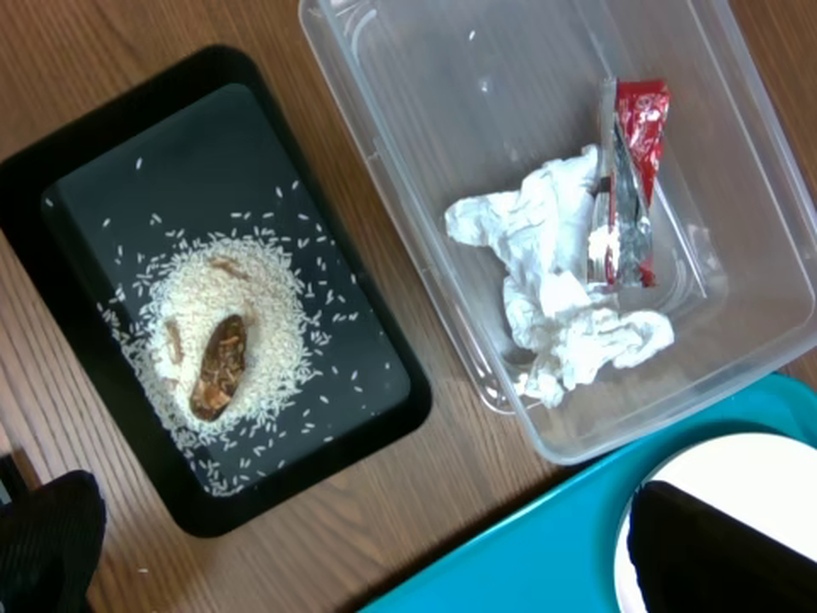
<question>What's the minimum gripper opening that fits around the black tray? Roughly is fine. Tell me briefly.</question>
<answer>The true width of the black tray is 19 cm.</answer>
<question>How far away does the black tray sit from the point where this was shot? Roughly is fine. Tell me briefly.</question>
<answer>The range from the camera to the black tray is 37 cm.</answer>
<question>How long is it, the black tray? Roughly is fine. Tell me briefly.</question>
<answer>Physically, the black tray is about 28 cm in length.</answer>
